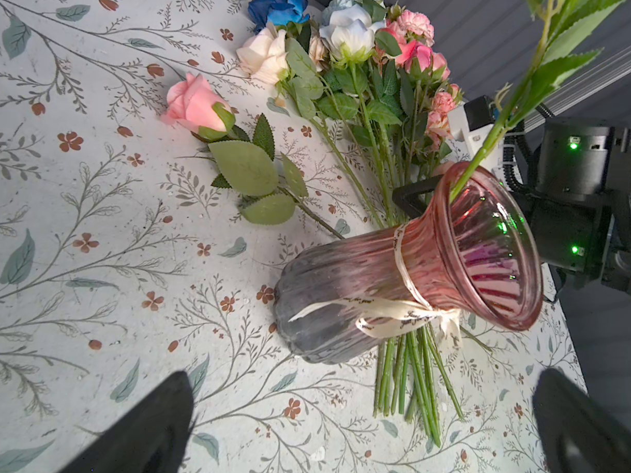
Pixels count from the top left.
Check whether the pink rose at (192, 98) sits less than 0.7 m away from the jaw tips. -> Yes
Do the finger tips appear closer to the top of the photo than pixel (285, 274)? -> No
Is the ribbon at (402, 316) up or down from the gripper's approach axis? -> Down
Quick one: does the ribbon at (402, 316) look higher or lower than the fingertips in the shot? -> Higher
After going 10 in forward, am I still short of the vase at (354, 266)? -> No
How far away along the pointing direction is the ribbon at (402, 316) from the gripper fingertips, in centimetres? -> Roughly 11 cm
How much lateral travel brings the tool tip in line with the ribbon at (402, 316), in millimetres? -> Right: 28 mm
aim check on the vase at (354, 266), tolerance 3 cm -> No
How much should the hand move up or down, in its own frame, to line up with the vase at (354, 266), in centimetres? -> Down: 7 cm
